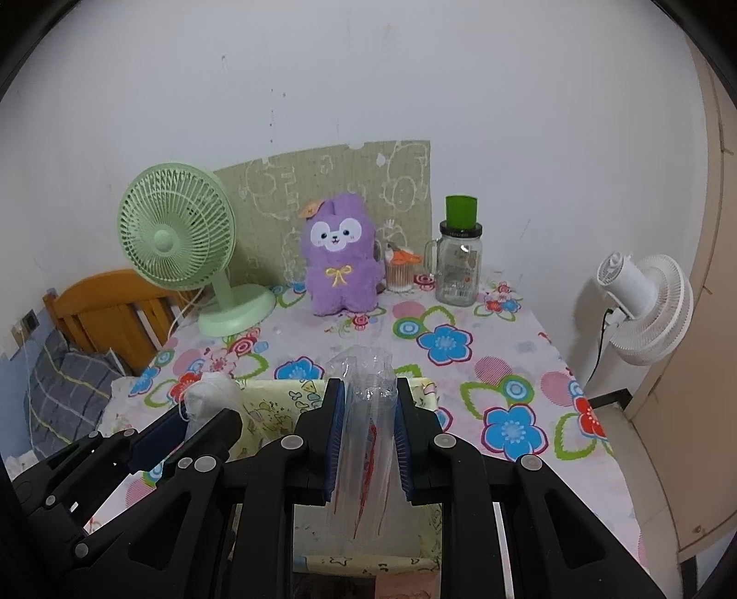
Point (371, 471) — depth? I need it in centimetres. Reply in plain English. Answer: It's 11.5 centimetres away.
From the camera, how far is point (422, 120)? I need it in centimetres. Reply in plain English. Answer: 43.7 centimetres from the camera.
What is the Euclidean distance between point (345, 145) and point (371, 471)? I need it in centimetres. Reply in plain English. Answer: About 53.2 centimetres.
